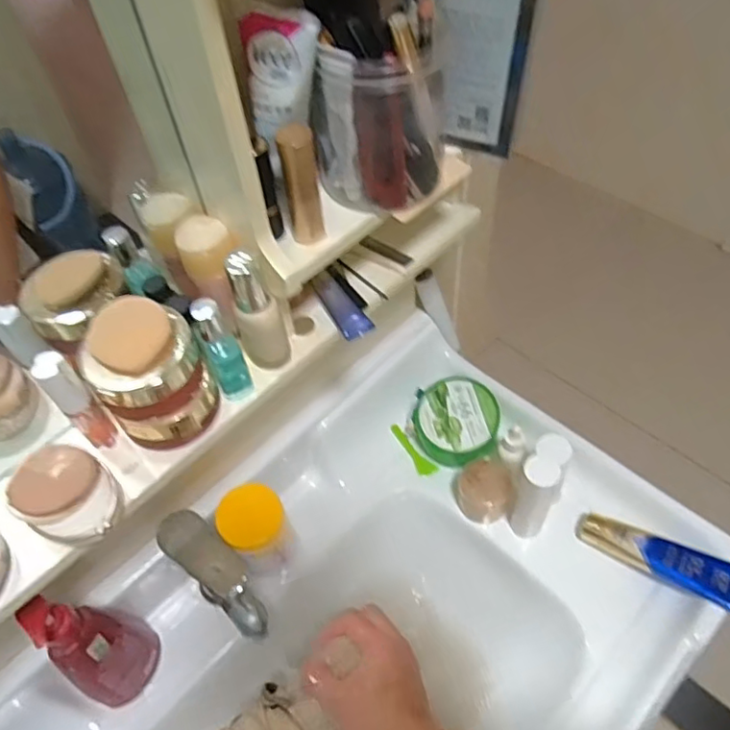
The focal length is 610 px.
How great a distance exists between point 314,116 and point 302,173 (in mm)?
45

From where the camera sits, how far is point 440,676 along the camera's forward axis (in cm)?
74.7

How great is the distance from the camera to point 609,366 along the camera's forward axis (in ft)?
5.79

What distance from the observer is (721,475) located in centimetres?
159.5

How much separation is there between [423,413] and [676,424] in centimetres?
121.0

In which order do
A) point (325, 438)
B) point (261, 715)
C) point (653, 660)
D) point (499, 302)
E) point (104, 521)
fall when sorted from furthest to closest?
point (499, 302)
point (325, 438)
point (653, 660)
point (261, 715)
point (104, 521)

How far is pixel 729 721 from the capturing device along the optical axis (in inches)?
48.12

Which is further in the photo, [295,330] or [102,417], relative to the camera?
[295,330]

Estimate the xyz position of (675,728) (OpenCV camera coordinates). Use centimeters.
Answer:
(60.4, 70.7, 118.5)

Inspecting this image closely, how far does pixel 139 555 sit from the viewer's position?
0.64 meters

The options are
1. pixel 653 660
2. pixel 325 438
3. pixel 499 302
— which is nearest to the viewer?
pixel 653 660

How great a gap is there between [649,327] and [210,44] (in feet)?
5.53

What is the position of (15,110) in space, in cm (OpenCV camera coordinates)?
(-106.7, -77.7, 186.2)

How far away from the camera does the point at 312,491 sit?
746 millimetres

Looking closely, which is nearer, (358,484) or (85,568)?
(85,568)

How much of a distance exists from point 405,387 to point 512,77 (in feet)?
1.40

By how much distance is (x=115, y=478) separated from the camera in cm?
45.1

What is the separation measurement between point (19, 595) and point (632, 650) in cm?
56.4

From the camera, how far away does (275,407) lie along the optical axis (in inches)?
28.27

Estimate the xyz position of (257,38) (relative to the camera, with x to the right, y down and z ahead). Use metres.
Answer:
(-0.065, -0.197, 0.369)

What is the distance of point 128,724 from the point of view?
2.072 feet

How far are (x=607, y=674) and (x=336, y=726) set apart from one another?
31.5 centimetres

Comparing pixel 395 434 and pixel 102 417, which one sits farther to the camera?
pixel 395 434
